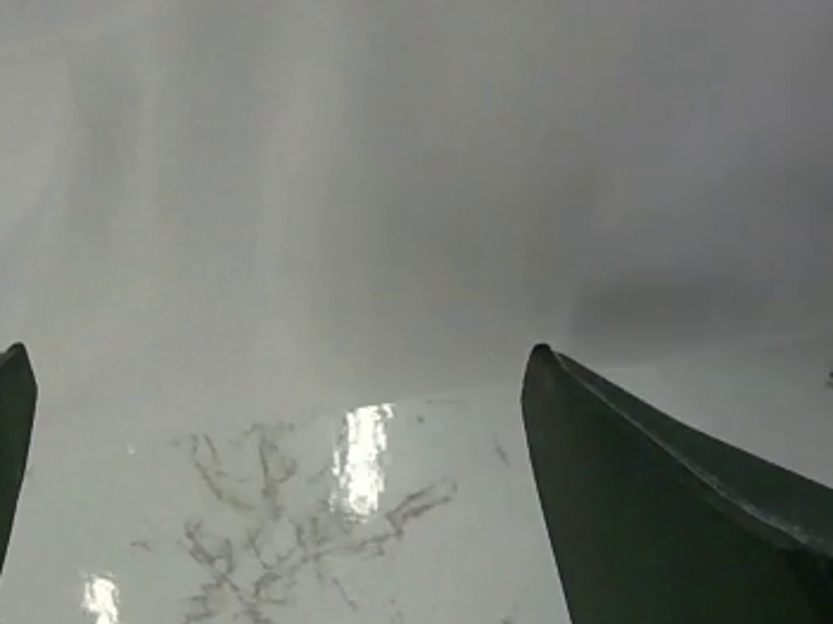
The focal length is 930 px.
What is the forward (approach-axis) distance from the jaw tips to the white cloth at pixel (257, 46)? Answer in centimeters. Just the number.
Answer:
7.1
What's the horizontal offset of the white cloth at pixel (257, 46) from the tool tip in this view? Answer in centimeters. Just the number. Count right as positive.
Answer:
-0.4
